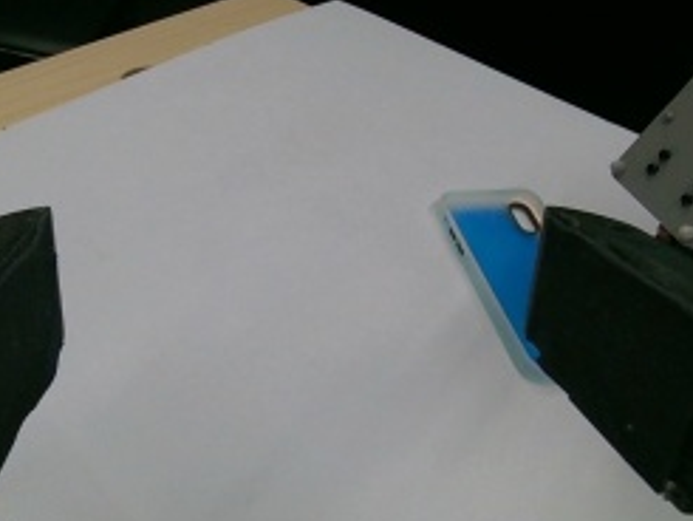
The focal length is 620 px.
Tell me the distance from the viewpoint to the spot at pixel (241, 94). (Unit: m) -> Around 0.486 m
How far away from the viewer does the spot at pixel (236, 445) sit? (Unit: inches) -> Around 11.0 in
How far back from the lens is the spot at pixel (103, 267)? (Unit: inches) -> Around 13.1 in
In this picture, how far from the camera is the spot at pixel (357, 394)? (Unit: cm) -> Around 31.4 cm
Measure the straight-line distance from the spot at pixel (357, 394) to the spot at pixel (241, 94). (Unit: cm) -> Around 27.9 cm
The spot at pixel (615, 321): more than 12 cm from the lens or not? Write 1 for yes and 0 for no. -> 0
